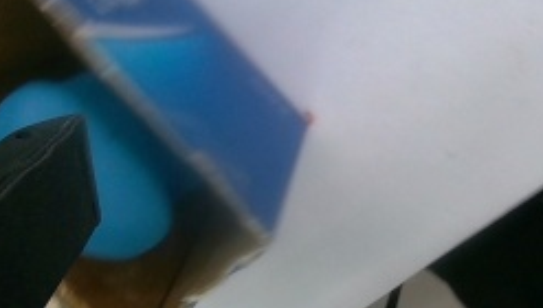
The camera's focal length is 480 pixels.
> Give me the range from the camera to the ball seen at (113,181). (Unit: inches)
7.4 in
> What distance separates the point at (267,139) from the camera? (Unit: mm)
253 mm
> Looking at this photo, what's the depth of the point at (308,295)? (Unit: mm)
388 mm
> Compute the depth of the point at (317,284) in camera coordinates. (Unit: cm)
38.4 cm
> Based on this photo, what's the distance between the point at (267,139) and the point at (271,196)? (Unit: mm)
50 mm
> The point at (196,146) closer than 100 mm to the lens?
no
